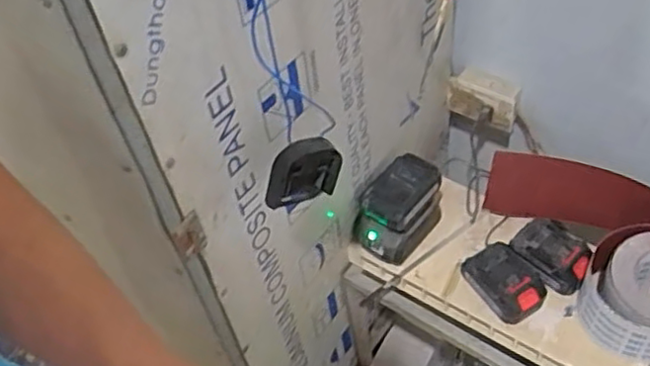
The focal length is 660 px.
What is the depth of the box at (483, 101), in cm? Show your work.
Edges: (448, 88), (517, 111)
Real size ≈ 12.1 cm
Size in the image = sqrt((517 - 448)^2 + (111 - 88)^2) = 73 px
Distance from the camera = focal length * real size / size in the image = 660 * 12.1 / 73 = 109.4 cm
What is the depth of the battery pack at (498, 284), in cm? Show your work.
Edges: (477, 251), (533, 314)
Real size ≈ 12.0 cm
Size in the image = sqrt((533 - 477)^2 + (314 - 251)^2) = 84 px
Distance from the camera = focal length * real size / size in the image = 660 * 12.0 / 84 = 94.3 cm
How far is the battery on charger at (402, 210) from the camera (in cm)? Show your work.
Edges: (435, 165), (363, 249)
Real size ≈ 16.6 cm
Size in the image = sqrt((435 - 363)^2 + (249 - 165)^2) = 111 px
Distance from the camera = focal length * real size / size in the image = 660 * 16.6 / 111 = 98.7 cm
